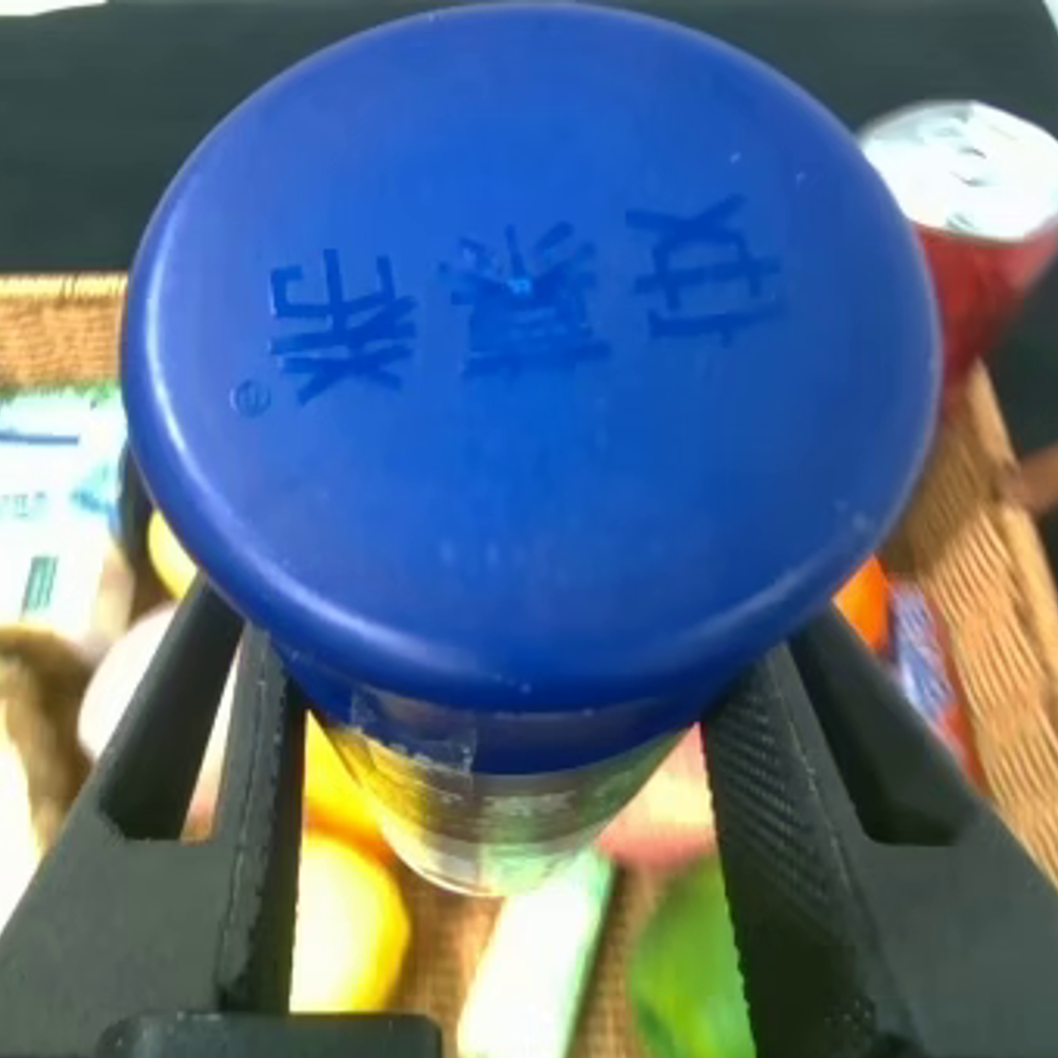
If the red can located at column 981, row 175 stays put and the cap located at column 533, row 337 is nudged so they separate, which way is the cap located at column 533, row 337 nudged, left or right, as the camera sees it?
Answer: left
If this photo were converted to a disparity image with closer points shown lighter, which would be lighter, the red can located at column 981, row 175 or the cap located at column 533, row 337?
Answer: the cap
In a horizontally flipped copy of this image, which side of the cap located at column 533, row 337 would the red can located at column 981, row 175 be on, right or left?
Answer: left
If a photographer sorted just the cap located at column 533, row 337 and the red can located at column 981, row 175 into near and far layers, would the cap located at column 533, row 337 go in the background or the foreground?
Answer: the foreground
